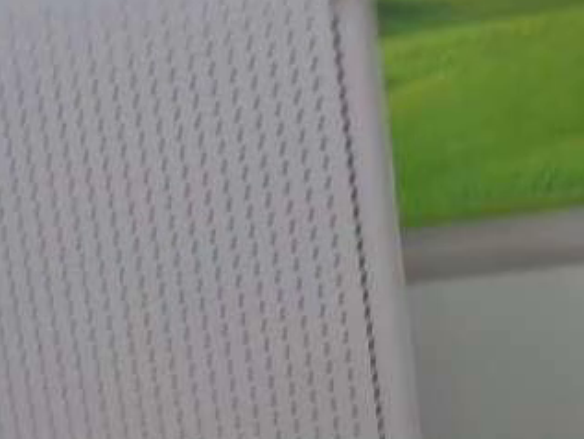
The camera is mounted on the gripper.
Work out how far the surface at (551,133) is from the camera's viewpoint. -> 106.6 cm
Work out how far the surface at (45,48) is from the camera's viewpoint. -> 64.3 cm
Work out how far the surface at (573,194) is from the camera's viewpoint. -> 106.1 cm
